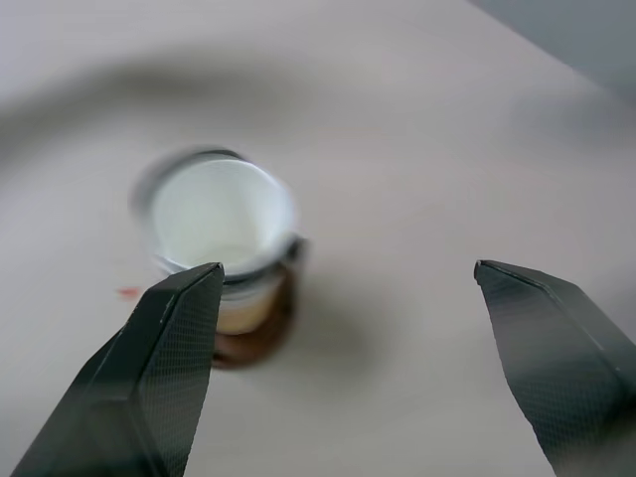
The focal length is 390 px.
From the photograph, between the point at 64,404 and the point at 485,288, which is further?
the point at 485,288

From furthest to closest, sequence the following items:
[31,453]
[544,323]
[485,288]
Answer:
[485,288] → [544,323] → [31,453]

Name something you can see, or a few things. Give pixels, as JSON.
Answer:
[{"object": "holder", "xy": [260, 329]}]

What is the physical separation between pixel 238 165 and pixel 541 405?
0.182 m

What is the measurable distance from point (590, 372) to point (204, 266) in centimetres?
8.1

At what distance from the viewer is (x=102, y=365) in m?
0.061

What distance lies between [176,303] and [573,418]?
73 millimetres

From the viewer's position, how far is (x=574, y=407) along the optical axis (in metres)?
0.067

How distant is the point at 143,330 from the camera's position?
0.218 feet

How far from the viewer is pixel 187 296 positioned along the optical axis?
0.253 ft

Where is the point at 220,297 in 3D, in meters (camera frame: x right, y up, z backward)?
(-0.024, -0.015, -0.101)

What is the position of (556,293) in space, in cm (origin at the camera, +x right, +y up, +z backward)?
(4.6, -1.0, -7.4)

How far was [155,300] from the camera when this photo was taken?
0.074m

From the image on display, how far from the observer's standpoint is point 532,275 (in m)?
0.083

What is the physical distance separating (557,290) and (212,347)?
75mm

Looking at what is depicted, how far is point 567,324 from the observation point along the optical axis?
0.069 metres

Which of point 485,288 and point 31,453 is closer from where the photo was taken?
point 31,453

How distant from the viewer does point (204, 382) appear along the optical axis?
0.086 metres
